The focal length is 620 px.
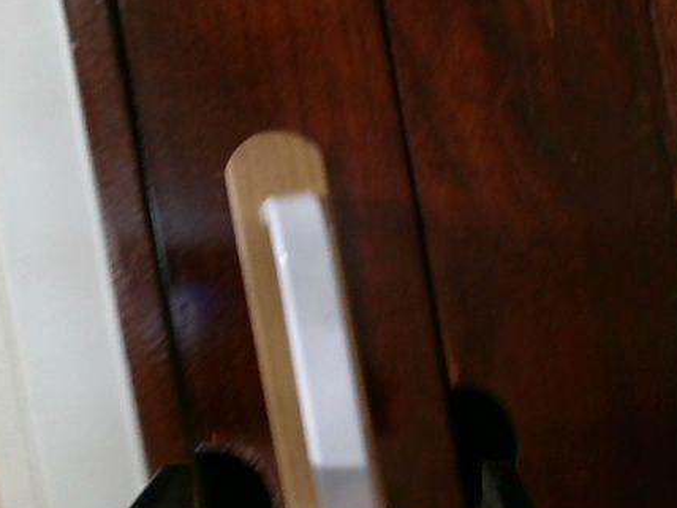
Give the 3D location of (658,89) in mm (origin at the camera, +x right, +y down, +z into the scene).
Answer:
(110, -56, 203)

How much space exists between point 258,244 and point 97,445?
0.073m

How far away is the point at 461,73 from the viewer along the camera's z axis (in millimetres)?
191

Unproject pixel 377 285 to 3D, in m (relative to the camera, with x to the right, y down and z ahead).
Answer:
(0.012, 0.010, 0.187)

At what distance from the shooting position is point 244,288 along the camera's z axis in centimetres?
18.2

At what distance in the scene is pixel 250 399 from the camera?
0.183 metres

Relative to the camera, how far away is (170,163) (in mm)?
179

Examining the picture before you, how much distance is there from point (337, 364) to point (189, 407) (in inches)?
2.05

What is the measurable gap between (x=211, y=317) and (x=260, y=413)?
3.2 centimetres

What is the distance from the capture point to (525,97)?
19.4cm

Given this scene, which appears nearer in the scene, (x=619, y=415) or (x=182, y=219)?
(x=182, y=219)

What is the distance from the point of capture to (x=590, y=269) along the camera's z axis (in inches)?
7.81

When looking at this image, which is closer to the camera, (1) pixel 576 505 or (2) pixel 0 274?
(2) pixel 0 274

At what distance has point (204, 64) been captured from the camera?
0.592ft

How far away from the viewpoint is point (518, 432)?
194mm

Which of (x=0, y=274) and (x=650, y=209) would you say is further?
(x=650, y=209)

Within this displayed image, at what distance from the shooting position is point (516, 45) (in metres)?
0.194

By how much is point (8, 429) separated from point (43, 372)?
0.059 feet

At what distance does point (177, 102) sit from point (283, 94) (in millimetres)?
30

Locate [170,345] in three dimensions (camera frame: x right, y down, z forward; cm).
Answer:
(-4.8, 2.6, 18.0)

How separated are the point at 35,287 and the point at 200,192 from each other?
0.172ft
